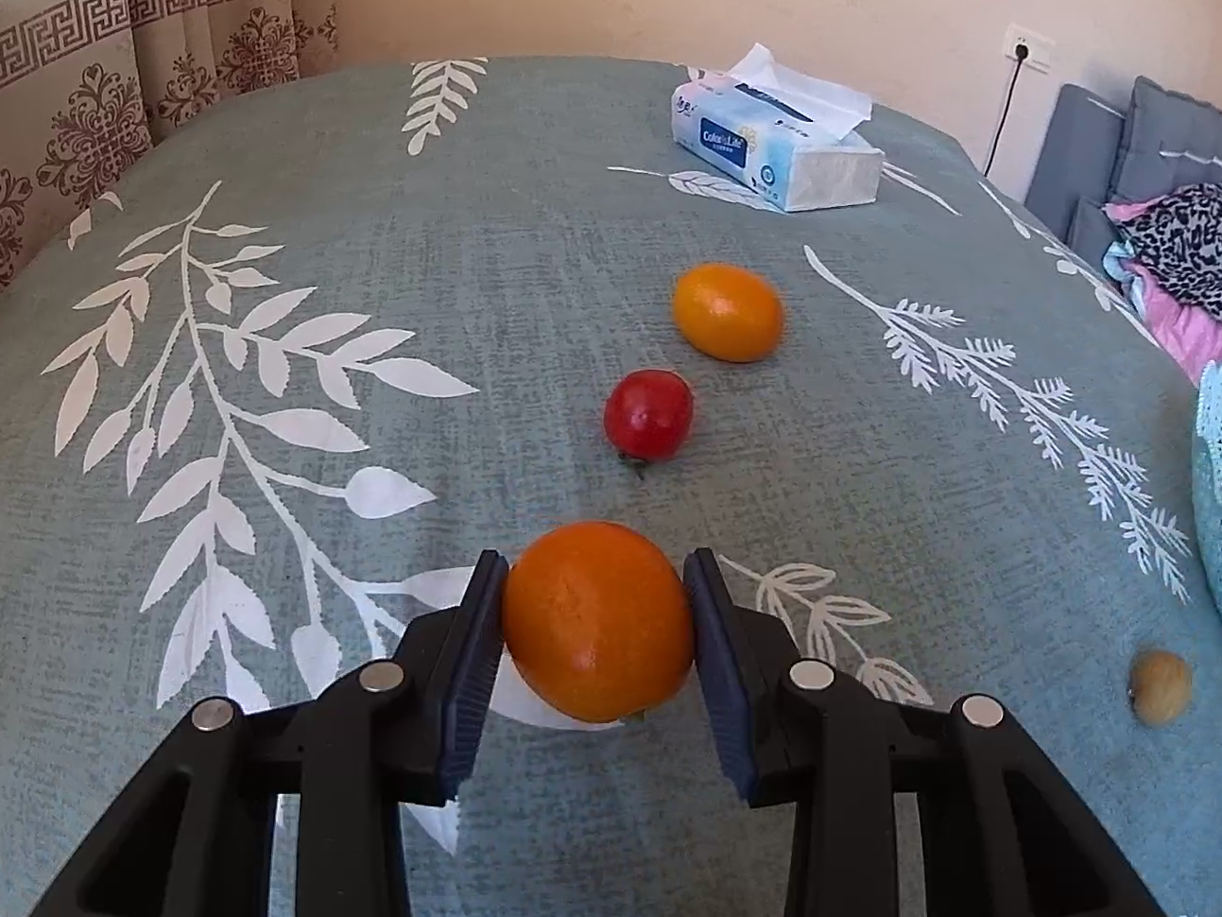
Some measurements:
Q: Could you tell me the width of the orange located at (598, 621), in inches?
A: 1.4 in.
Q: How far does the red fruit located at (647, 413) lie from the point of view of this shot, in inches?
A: 6.8 in.
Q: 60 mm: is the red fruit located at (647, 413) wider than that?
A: Nope.
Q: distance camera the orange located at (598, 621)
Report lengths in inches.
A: 3.9 in.
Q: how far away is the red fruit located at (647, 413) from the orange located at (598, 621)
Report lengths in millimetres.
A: 85 mm.
